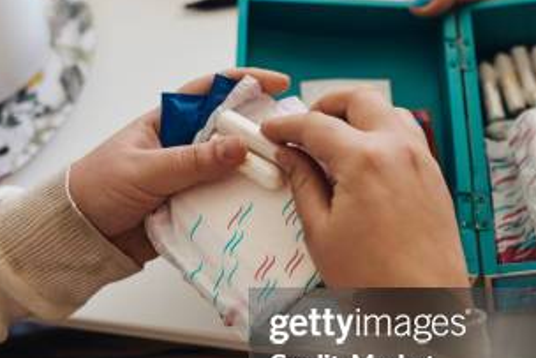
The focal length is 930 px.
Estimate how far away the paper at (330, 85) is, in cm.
70.0
